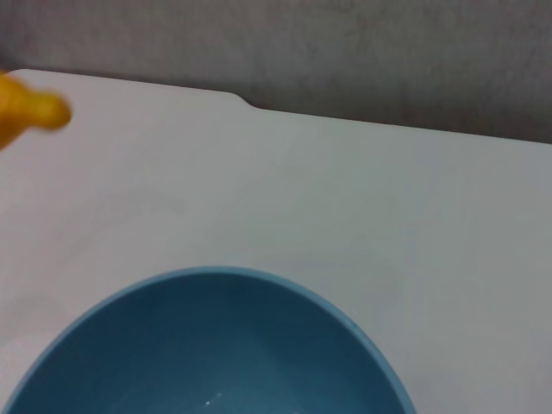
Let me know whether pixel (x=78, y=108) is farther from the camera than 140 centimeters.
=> no
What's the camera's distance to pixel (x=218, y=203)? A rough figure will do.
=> It's about 47 centimeters away.
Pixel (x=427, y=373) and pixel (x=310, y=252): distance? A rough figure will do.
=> Roughly 13 centimeters.
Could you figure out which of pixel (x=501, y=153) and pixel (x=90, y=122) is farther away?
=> Pixel (x=90, y=122) is further.
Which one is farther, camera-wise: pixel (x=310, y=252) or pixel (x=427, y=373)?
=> Pixel (x=310, y=252) is more distant.
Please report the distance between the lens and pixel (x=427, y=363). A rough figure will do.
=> 31 centimeters.
